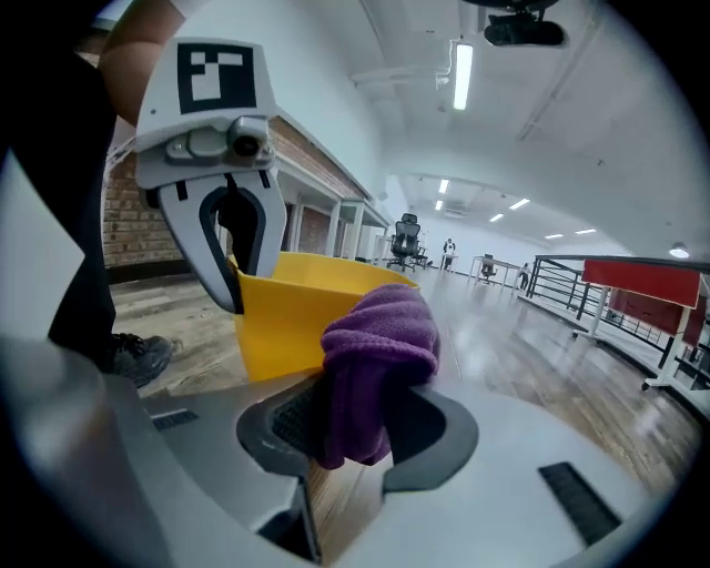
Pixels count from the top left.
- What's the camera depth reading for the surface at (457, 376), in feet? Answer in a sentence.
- By my estimate, the surface at (457, 376) is 1.5 feet from the camera.
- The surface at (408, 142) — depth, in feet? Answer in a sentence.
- Measured from the camera, the surface at (408, 142) is 9.5 feet away.
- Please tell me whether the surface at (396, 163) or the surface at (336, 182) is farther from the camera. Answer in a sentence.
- When the surface at (396, 163) and the surface at (336, 182) are compared by camera distance, the farther is the surface at (396, 163).
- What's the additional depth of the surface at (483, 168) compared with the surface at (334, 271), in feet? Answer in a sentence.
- Seen from the camera, the surface at (483, 168) lies further off than the surface at (334, 271) by about 7.1 feet.
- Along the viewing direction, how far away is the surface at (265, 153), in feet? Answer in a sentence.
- The distance between the lens and the surface at (265, 153) is 0.3 feet.
